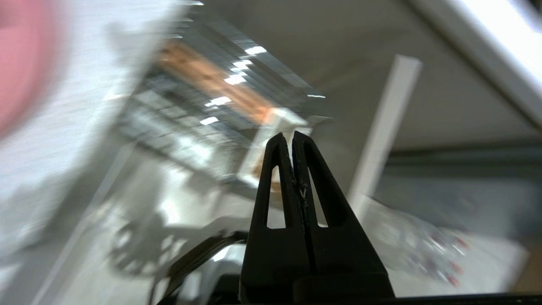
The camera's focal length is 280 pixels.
Question: Give the 3D distance separating point <401, 282> and point <413, 281>.
(A) 0.09 m
(B) 0.06 m
Answer: (B) 0.06 m

Question: Please report the distance between the lens and point <427, 235>.
(A) 0.67 m
(B) 1.29 m
(C) 2.46 m
Answer: (B) 1.29 m

Question: What distance is point <435, 257> from the camera at?
(A) 1.29 m
(B) 0.67 m
(C) 0.18 m
(D) 0.34 m
Answer: (A) 1.29 m

Question: If you stretched a string from point <447, 277> straight to point <435, 257>, how long would it be?
(A) 0.08 m
(B) 0.06 m
(C) 0.04 m
(D) 0.11 m
Answer: (D) 0.11 m

Question: Judge whether point <423, 246> lies more than 1 m away from the camera.
(A) Yes
(B) No
Answer: (A) Yes

Question: Find the depth of point <447, 277>.
(A) 0.62 m
(B) 1.29 m
(C) 0.30 m
Answer: (B) 1.29 m

Question: Quick one: depth of point <454, 244>?
(A) 1.30 m
(B) 2.27 m
(C) 0.74 m
Answer: (A) 1.30 m

